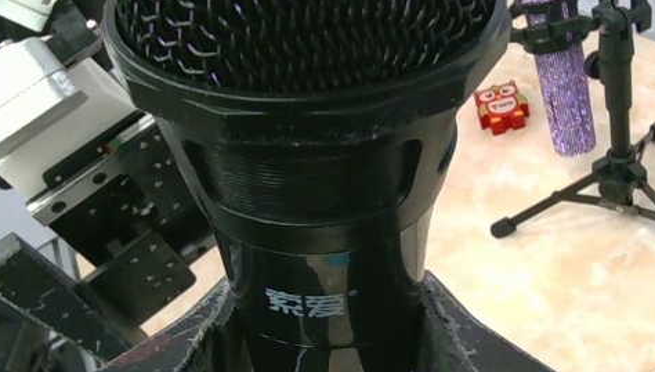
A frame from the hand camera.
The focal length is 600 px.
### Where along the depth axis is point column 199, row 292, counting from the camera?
about 63.3 cm

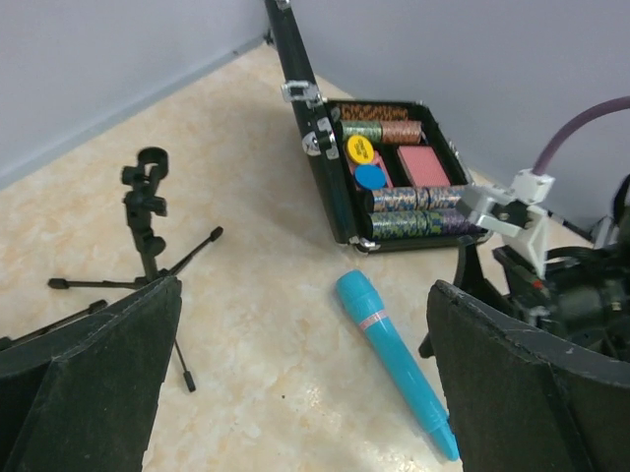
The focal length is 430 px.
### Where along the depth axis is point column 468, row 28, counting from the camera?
about 68.1 cm

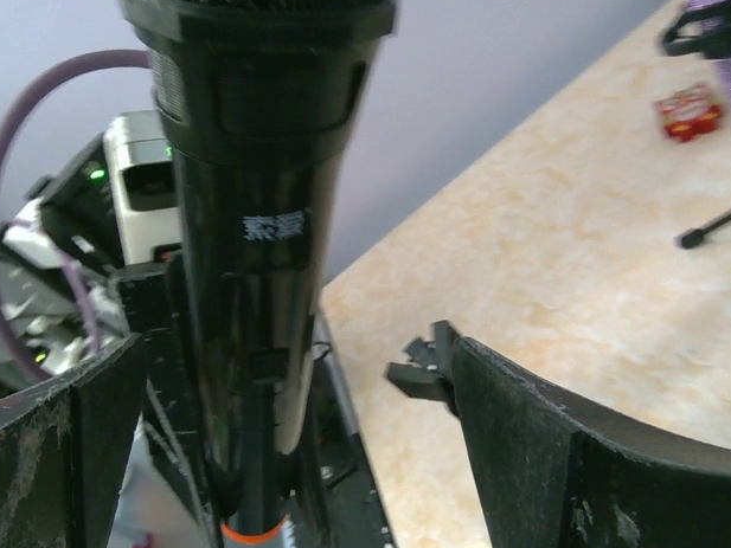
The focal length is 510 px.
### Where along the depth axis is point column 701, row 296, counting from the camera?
about 47.4 cm

